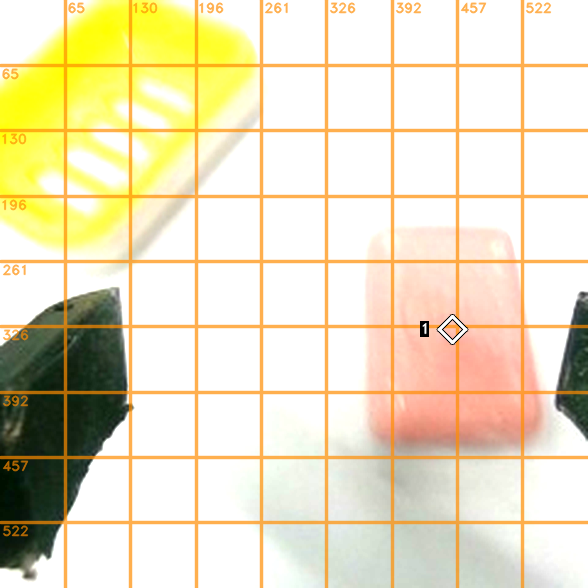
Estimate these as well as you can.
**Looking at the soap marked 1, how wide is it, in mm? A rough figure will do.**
53 millimetres

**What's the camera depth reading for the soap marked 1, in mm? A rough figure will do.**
175 millimetres

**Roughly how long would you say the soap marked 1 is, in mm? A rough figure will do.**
78 millimetres

